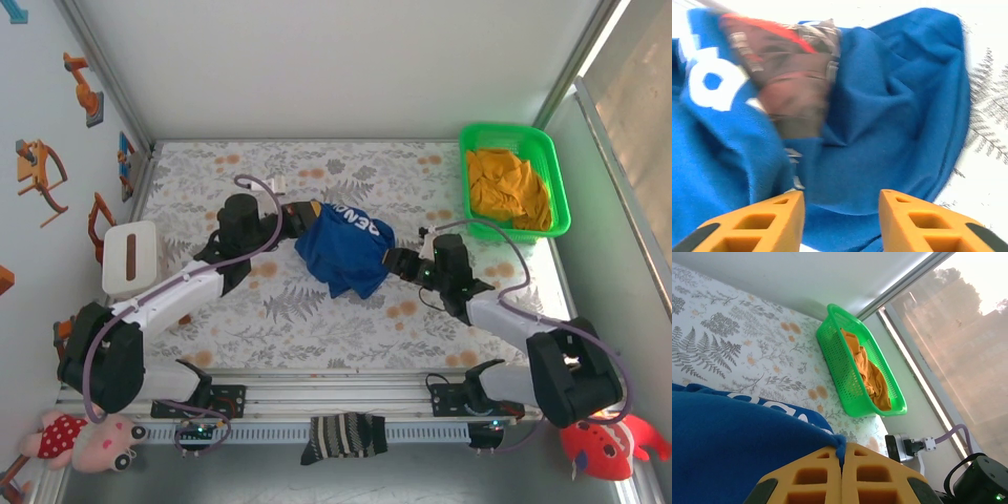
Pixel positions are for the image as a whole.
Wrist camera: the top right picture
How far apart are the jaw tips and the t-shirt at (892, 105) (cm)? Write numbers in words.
eight centimetres

